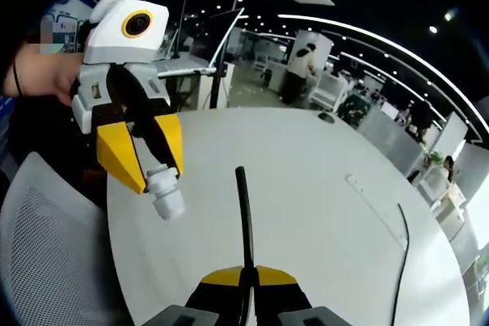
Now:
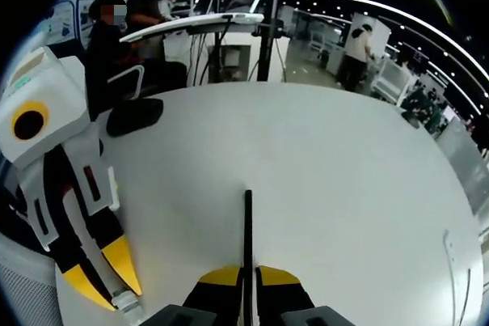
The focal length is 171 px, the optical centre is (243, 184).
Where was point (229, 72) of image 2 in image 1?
[181, 98]
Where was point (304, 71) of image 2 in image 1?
[248, 91]
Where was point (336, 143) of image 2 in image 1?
[255, 136]
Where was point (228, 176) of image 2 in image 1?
[205, 150]
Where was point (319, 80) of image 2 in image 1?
[262, 98]
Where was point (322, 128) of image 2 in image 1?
[247, 130]
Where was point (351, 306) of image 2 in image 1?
[269, 191]
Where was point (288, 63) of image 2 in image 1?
[233, 85]
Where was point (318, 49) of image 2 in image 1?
[261, 69]
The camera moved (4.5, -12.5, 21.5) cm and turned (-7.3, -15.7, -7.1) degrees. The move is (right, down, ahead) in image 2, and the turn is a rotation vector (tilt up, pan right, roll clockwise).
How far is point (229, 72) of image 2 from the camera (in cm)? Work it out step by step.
In image 1: (181, 98)
Lens distortion: too large to triangulate
Depth ≈ 181.1 cm
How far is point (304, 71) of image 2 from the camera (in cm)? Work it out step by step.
In image 1: (248, 91)
Lens distortion: too large to triangulate
Depth ≈ 251.4 cm
